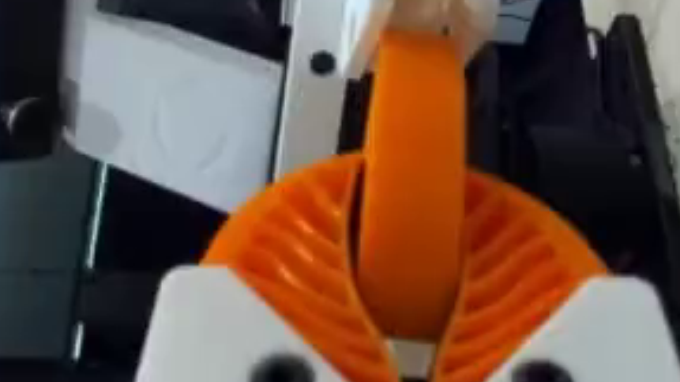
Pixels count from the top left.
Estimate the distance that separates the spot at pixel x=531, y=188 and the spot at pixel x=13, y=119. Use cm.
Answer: approx. 23.3 cm
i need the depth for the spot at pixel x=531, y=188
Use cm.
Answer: approx. 41.7 cm
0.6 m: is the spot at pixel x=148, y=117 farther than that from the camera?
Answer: nope
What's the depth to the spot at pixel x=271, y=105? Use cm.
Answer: approx. 30.7 cm
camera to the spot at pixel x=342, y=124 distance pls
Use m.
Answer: approx. 0.291 m
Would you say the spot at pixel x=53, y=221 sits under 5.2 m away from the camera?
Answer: yep
